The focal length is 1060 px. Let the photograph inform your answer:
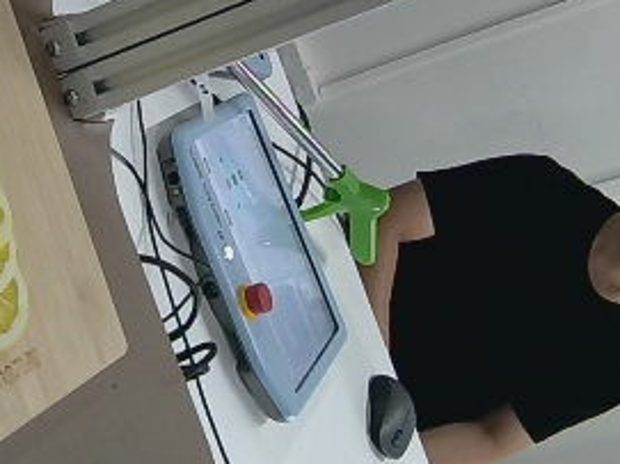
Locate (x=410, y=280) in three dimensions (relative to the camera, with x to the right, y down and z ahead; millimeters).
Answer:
(165, 77, 1782)

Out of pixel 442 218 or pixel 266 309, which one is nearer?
pixel 266 309

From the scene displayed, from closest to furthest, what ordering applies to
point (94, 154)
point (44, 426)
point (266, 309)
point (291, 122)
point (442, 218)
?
1. point (44, 426)
2. point (94, 154)
3. point (266, 309)
4. point (291, 122)
5. point (442, 218)

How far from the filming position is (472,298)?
176.5cm

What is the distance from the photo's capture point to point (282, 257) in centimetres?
110.6

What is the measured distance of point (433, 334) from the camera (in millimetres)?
1790

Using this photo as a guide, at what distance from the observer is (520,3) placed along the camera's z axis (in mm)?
2435

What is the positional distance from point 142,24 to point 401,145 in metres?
2.027

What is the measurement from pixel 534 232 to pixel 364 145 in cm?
95.5

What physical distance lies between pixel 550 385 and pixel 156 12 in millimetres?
1316

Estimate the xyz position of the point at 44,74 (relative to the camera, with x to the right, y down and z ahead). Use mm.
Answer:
(-162, -96, 631)

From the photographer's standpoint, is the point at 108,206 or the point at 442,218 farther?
the point at 442,218

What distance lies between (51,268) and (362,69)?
2.079 metres

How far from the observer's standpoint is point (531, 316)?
176.0cm

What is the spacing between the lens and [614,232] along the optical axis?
68.92 inches

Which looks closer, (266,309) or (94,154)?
(94,154)

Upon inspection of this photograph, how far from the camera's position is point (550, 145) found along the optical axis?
251.3 cm

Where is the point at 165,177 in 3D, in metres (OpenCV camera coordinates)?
(-0.133, -0.050, 0.969)

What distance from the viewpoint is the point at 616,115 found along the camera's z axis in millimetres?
2449

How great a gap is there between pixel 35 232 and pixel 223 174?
474mm

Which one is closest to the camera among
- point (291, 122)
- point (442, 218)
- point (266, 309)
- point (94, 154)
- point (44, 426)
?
point (44, 426)

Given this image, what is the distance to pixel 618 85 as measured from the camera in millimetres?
2427

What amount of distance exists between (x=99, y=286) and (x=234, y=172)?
45.7 centimetres
